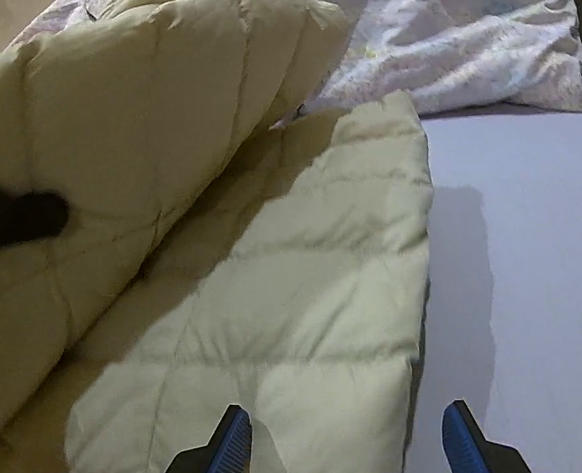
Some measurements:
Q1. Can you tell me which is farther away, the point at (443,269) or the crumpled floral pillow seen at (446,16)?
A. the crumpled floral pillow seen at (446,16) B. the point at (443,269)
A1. A.

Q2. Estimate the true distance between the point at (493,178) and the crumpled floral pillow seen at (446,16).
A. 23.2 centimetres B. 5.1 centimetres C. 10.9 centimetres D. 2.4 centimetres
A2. A.

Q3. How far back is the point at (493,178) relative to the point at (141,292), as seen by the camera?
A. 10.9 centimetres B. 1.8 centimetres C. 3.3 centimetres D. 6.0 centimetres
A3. A.

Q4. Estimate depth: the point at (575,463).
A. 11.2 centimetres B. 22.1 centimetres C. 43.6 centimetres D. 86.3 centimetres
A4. A.

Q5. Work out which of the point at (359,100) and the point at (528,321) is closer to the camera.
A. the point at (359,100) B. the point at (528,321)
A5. B.

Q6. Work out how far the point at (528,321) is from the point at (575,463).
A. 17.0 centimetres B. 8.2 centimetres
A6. B.

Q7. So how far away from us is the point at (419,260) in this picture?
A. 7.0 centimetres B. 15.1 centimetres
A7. B.

